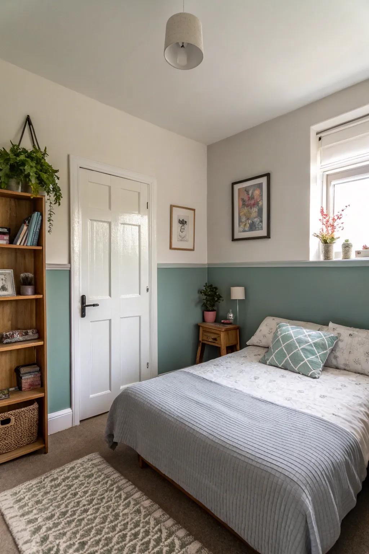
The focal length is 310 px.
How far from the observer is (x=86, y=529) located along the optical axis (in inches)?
59.9

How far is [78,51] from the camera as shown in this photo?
208 cm

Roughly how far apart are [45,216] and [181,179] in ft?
5.64

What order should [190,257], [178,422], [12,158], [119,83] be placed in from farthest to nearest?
[190,257] → [119,83] → [12,158] → [178,422]

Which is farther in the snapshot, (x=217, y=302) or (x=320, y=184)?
(x=217, y=302)

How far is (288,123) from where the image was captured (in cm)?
293

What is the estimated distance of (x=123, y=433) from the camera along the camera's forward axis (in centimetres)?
196

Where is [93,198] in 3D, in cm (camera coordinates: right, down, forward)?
(-81, -69, 271)

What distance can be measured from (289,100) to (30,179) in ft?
7.42

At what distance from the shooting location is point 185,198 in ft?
11.5

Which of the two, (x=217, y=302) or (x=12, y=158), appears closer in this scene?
(x=12, y=158)

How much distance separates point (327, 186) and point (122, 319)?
2.32m

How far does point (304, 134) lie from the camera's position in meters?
2.82

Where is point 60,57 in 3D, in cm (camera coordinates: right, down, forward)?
(-87, -154, 214)

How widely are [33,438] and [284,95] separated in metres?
3.37

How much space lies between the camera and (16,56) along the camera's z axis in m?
2.14

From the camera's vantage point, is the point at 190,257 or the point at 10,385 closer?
the point at 10,385

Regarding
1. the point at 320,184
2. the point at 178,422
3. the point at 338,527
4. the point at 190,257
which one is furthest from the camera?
the point at 190,257

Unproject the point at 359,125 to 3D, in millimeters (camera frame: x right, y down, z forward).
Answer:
(1488, -1289, 2609)

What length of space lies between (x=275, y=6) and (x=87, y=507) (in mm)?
2966

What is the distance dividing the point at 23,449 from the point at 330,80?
141 inches

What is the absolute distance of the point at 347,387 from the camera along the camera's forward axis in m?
1.95

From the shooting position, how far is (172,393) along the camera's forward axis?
1.88 meters
